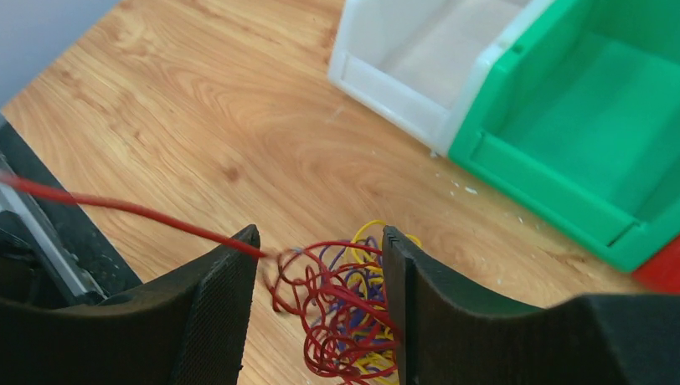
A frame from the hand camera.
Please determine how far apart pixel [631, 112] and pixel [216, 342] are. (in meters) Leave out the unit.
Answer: 0.305
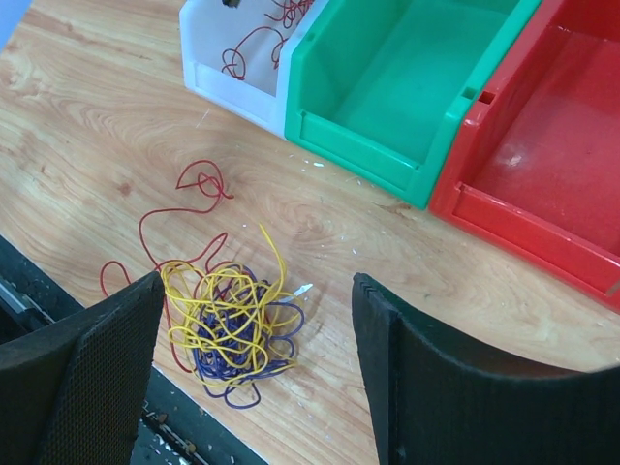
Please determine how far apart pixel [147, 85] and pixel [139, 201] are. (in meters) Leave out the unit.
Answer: 0.133
